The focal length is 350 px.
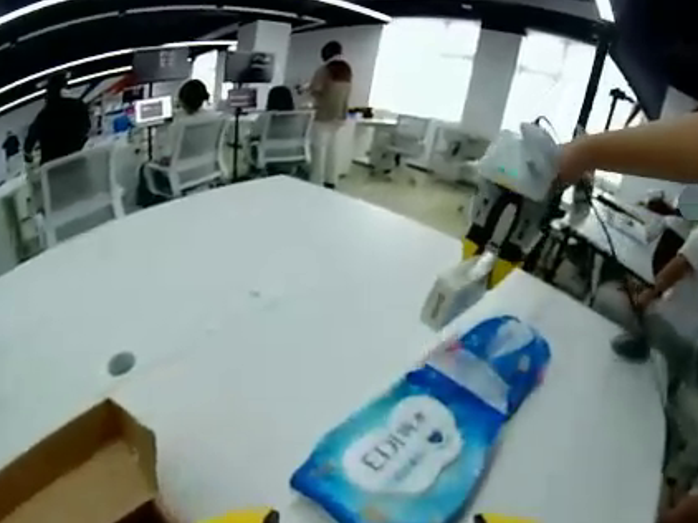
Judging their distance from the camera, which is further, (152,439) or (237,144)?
(237,144)

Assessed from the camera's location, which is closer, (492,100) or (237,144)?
(237,144)

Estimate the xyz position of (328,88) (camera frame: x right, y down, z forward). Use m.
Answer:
(-0.225, -1.723, 3.145)

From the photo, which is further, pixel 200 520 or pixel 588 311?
pixel 588 311

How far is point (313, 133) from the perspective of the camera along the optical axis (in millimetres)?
3392

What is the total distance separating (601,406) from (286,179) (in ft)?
3.389

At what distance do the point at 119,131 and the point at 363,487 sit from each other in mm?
5533

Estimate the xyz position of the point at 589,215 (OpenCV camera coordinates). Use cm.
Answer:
(74.0, -19.3, 91.7)

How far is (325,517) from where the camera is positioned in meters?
0.225

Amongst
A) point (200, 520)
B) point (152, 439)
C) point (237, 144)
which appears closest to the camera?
point (152, 439)

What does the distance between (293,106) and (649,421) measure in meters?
3.148

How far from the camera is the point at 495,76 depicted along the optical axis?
393.1cm

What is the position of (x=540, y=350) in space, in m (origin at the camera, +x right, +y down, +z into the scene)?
(0.228, 0.096, 0.364)

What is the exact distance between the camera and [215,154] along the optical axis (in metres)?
2.459

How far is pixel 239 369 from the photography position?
14.45 inches

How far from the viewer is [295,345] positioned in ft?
1.357

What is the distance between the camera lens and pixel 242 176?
140.28 inches

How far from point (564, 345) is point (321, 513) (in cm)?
44.7

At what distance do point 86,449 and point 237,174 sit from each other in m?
3.691

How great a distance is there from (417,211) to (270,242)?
2966 mm

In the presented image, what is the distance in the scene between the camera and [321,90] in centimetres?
315.0

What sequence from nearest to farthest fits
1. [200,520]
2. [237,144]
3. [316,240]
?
1. [200,520]
2. [316,240]
3. [237,144]

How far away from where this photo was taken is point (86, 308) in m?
0.448
